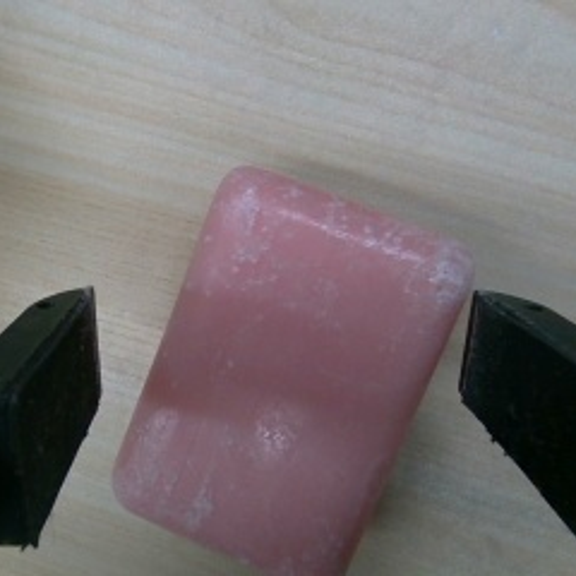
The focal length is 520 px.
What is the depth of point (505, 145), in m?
0.118
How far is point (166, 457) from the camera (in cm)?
10.3
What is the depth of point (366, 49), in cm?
12.2
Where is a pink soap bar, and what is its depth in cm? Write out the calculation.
Pixel: (325, 289)
Endpoints: (166, 334), (406, 423)
Size in the image = √((406 - 166)² + (423 - 334)²) = 256 px
True size ≈ 4.9 cm
Depth = focal length × true size / size in the image = 520 × 4.9 / 256 = 10.0 cm
